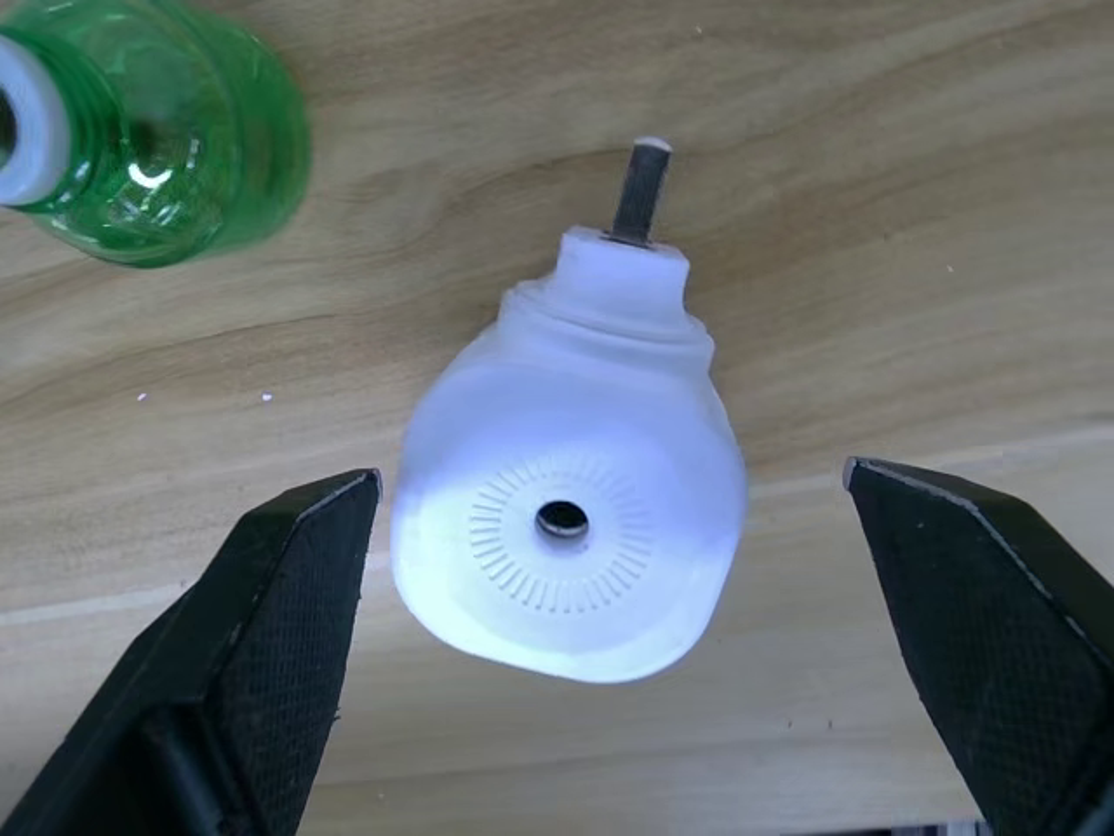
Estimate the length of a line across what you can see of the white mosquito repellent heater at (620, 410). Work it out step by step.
True size ~ 4.4 cm
Endpoints: (439, 379), (729, 429)
Size in pixels = sqrt((729 - 439)**2 + (429 - 379)**2) = 294 px
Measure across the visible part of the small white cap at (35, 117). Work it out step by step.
True size ~ 1.7 cm
Endpoints: (35, 58), (35, 201)
Size in pixels = 201 - 58 = 143 px
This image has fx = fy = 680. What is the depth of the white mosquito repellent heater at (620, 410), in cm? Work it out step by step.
Depth = focal length * true size / size in pixels = 680 * 4.4 / 294 = 10.2 cm
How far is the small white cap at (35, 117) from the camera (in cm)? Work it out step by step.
Depth = focal length * true size / size in pixels = 680 * 1.7 / 143 = 8.1 cm
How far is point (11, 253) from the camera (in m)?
0.14
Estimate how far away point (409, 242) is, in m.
0.13
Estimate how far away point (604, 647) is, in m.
0.10
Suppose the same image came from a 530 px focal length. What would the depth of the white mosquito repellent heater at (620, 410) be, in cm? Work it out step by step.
Depth = focal length * true size / size in pixels = 530 * 4.4 / 294 = 7.9 cm
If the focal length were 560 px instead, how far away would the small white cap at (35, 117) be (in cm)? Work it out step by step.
Depth = focal length * true size / size in pixels = 560 * 1.7 / 143 = 6.7 cm
